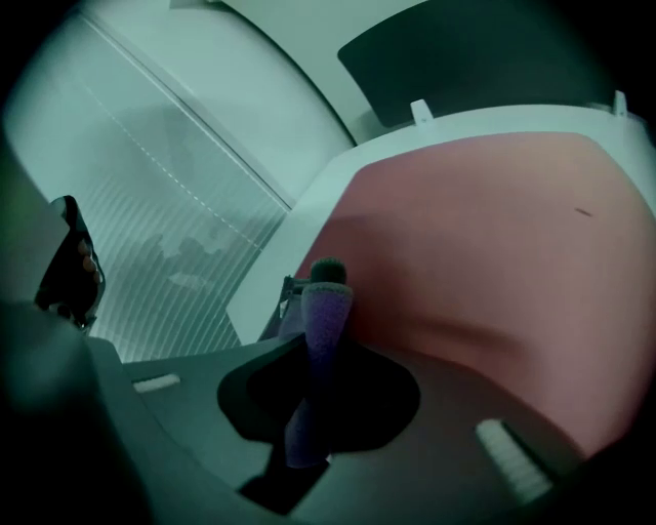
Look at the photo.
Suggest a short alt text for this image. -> Wrist-camera view of a pale-framed pink surface
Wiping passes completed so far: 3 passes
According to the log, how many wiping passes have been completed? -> 3 passes
Is pixel [206, 318] set back farther from the camera than pixel [440, 270]? Reply YES or NO. -> YES
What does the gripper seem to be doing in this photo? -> Holding a soft item near a pink panel
Given 0.06 m, is pixel [298, 340] nearer the camera than that? Reply YES or NO. -> NO
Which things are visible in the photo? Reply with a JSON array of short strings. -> ["pink panel with a pale frame", "purple fuzzy item", "dark gripper", "pale ridged surface", "dark panel"]
which is deeper the spot at [320, 337] or pixel [449, 168] -> Farther: pixel [449, 168]
